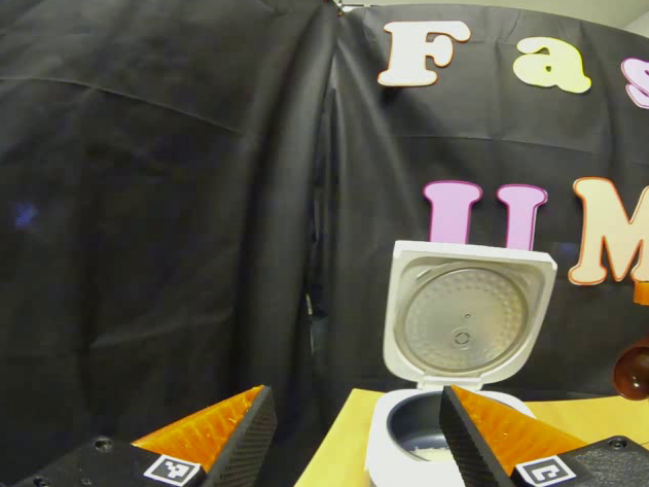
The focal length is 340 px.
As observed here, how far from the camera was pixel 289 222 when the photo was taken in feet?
2.444

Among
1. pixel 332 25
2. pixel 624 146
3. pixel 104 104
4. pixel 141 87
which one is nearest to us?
pixel 104 104

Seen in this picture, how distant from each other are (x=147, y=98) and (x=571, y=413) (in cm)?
104.7

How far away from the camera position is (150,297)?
43.2cm

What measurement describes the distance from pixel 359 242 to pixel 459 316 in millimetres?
427

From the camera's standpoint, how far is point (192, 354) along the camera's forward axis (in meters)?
0.504

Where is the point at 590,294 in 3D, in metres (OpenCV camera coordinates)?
(0.659, 0.148, 0.613)

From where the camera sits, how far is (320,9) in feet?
2.616

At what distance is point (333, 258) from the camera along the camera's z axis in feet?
2.698

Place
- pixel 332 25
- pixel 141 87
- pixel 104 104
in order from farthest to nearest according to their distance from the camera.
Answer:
pixel 332 25, pixel 141 87, pixel 104 104

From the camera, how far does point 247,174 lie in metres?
0.613

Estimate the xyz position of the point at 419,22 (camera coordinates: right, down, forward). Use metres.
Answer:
(0.280, -0.820, 0.805)

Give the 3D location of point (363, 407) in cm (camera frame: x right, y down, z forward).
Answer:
(7.8, 41.4, 64.6)

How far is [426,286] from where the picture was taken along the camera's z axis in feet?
1.381

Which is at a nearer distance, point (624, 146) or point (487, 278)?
point (487, 278)

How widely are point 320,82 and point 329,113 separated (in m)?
0.105

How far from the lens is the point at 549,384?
0.650 m

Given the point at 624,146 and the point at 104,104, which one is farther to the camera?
the point at 624,146

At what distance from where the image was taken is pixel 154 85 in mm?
380

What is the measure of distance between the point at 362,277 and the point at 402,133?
17.96 inches

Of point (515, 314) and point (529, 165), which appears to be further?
point (529, 165)

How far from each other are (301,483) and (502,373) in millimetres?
367

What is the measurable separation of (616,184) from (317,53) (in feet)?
3.004
